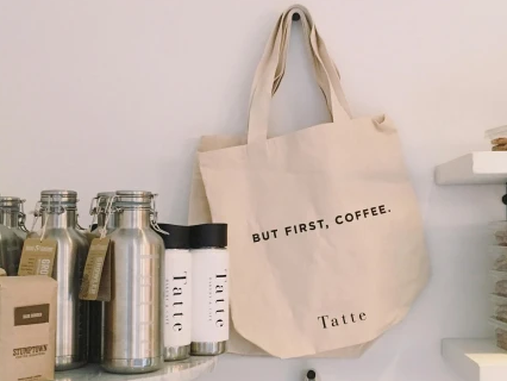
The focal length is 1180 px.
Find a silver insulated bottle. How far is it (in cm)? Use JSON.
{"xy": [135, 288], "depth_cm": 180.1}
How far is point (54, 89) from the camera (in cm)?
228.2
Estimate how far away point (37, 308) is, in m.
1.731
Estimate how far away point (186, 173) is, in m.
2.262
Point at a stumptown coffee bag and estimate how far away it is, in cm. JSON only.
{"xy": [13, 331], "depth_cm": 170.1}
